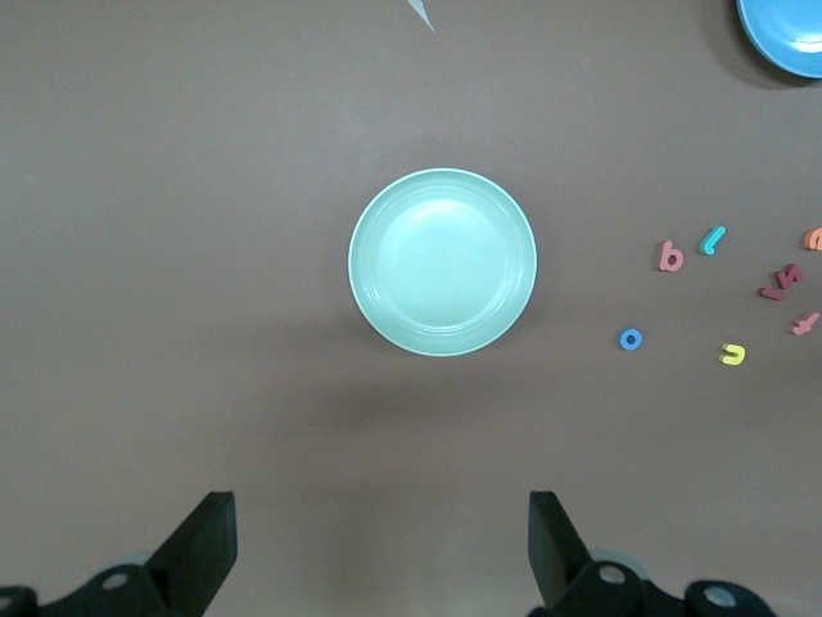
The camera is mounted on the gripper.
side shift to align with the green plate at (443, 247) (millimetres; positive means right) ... 41
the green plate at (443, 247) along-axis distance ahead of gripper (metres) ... 0.384
